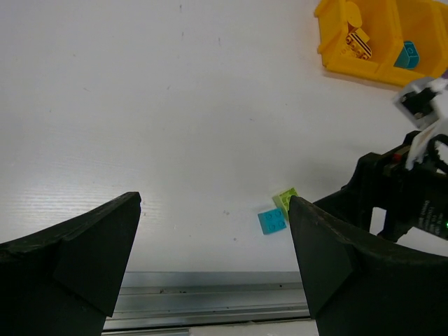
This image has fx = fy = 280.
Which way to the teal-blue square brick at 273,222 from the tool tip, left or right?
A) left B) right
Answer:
B)
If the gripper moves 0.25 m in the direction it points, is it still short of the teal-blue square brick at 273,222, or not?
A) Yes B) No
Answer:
B)
